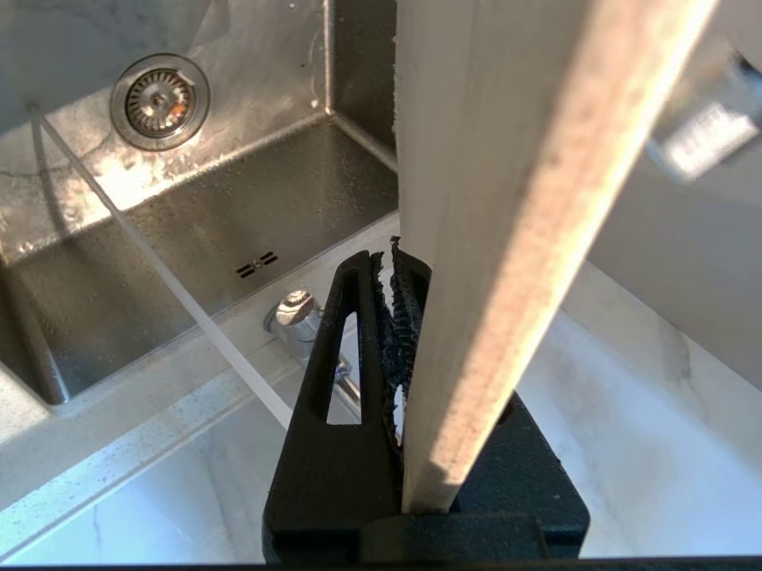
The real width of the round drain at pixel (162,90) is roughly 11.3 cm.
